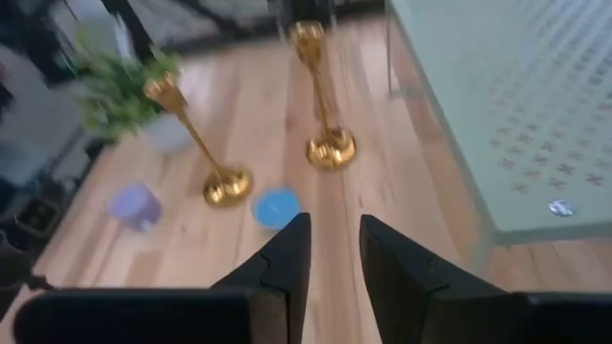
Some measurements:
Would the purple cylinder turn out too wide for fingers spreading to 10 cm?
a) Yes
b) No
Answer:
b)
In the image, should the plant move up or down to reach the purple cylinder?
a) down
b) up
Answer:
a)
